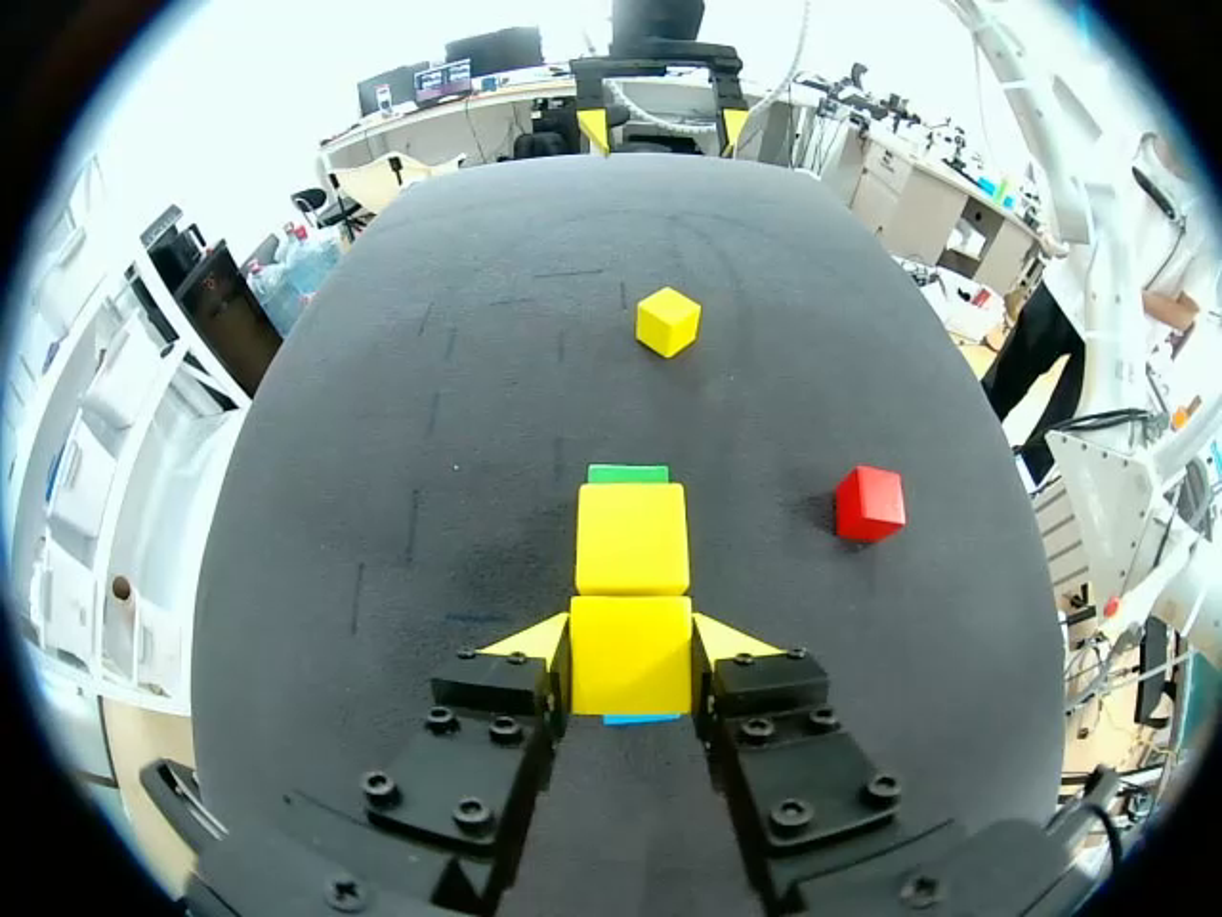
Input: If you cropped inward from the left edge of this photo, which would be cut off first, the smooth yellow cube at pixel x=631, y=524 or the red cube at pixel x=871, y=491?
Output: The smooth yellow cube.
Input: Would turning the camera to the right make the red cube at pixel x=871, y=491 drift toward the edge of the frame?
Output: No.
Input: First claim: the smooth yellow cube at pixel x=631, y=524 is nearer the camera than the red cube at pixel x=871, y=491. Second claim: the red cube at pixel x=871, y=491 is nearer the camera than the smooth yellow cube at pixel x=631, y=524. Which is false, the second claim or the first claim?
Output: The second claim.
